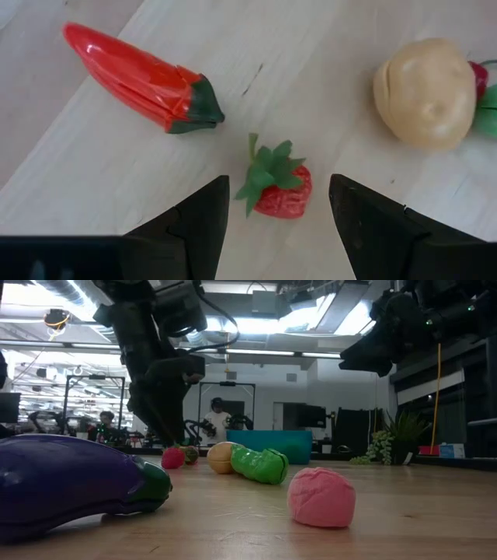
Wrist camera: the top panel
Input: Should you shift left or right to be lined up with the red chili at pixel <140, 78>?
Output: left
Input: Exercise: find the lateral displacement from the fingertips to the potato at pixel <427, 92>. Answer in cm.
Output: 7.1 centimetres to the right
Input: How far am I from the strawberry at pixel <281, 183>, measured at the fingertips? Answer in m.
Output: approximately 0.003 metres
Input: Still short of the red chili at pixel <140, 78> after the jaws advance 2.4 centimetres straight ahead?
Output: no
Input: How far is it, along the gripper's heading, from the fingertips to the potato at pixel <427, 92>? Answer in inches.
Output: approximately 0.8 inches
